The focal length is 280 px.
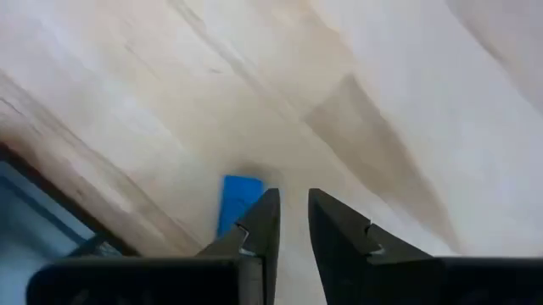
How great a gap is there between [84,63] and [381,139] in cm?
15.0

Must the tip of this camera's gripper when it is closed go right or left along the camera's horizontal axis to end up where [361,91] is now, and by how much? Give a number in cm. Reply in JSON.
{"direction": "right", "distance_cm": 3.2}

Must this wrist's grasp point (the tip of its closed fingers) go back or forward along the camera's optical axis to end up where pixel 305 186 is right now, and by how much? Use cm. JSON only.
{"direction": "forward", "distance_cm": 3.1}

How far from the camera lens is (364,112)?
133 mm

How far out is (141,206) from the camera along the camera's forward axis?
0.145m

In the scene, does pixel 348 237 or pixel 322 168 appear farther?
pixel 322 168

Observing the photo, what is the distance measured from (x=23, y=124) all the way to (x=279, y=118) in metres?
0.130

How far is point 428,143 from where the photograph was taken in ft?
0.443

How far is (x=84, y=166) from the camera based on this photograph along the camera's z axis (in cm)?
14.1

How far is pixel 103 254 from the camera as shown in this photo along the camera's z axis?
0.143m

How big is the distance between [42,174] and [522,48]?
24.4 cm

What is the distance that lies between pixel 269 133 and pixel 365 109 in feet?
0.157

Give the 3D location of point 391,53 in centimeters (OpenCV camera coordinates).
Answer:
(5.5, -4.7, 12.8)

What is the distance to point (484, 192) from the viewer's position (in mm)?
139

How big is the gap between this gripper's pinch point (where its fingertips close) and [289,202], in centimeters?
3.3

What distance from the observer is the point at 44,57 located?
0.132 m

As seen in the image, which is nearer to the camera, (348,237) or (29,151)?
(348,237)

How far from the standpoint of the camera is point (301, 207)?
0.468 feet

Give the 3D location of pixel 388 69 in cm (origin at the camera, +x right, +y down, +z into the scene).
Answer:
(5.4, -4.1, 12.9)

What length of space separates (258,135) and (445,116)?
92 mm

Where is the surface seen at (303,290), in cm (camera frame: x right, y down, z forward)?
(1.7, 7.5, 15.2)

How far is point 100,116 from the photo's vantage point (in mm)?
136

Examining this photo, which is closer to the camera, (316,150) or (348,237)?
(348,237)

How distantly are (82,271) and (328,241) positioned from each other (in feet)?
0.201

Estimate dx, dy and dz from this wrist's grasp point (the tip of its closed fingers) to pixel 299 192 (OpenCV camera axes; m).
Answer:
(0.003, 0.000, 0.032)
